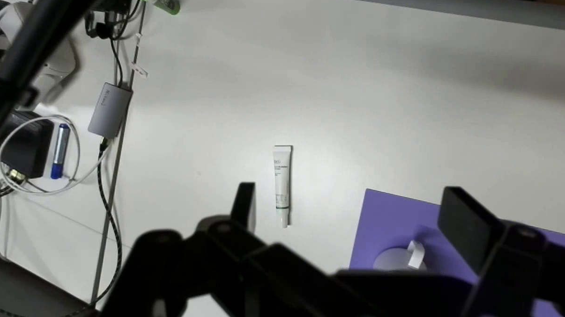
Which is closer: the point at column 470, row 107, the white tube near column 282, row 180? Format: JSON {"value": "point at column 470, row 107"}
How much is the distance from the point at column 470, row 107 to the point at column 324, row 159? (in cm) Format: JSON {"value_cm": 23.1}
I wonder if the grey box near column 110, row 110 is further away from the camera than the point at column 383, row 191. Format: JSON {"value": true}
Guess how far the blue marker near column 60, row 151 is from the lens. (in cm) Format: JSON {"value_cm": 76.5}
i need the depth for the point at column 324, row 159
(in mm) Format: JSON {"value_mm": 579}
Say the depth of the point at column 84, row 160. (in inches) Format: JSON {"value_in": 29.8}
